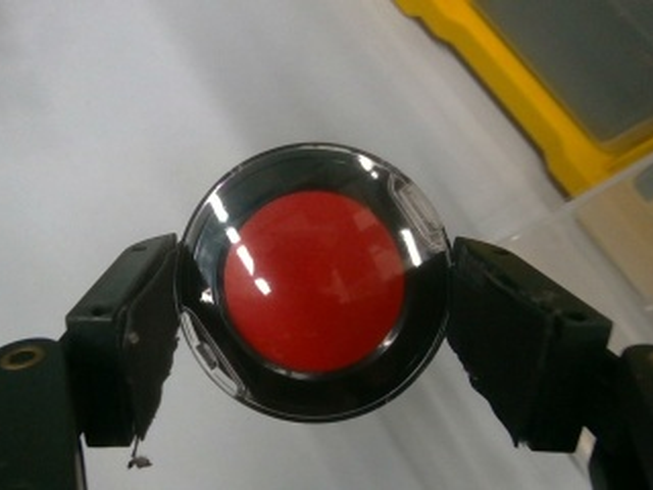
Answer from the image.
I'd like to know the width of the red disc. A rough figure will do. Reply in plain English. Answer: Something like 3 cm.
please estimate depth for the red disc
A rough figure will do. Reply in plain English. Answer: Its depth is about 8 cm.
